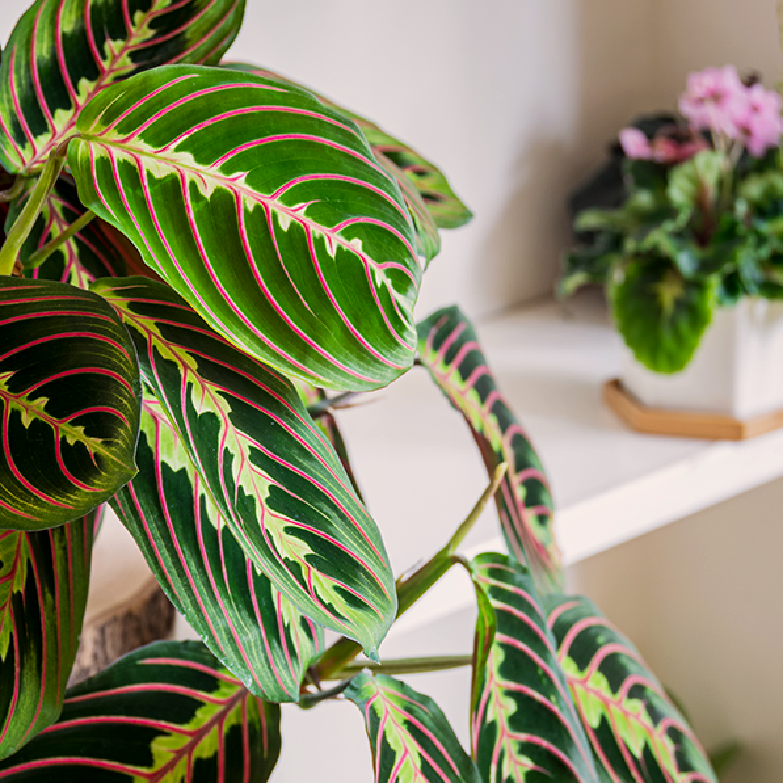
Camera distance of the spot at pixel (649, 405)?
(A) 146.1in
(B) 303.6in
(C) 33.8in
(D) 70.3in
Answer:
(C)
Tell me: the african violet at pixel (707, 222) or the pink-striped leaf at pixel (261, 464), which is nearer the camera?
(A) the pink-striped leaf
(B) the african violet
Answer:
(A)
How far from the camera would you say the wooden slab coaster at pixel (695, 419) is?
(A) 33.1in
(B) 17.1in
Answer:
(A)
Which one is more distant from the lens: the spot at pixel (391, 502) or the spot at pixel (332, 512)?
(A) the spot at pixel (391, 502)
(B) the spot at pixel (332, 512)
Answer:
(A)
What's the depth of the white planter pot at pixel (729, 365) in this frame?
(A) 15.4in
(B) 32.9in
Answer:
(B)
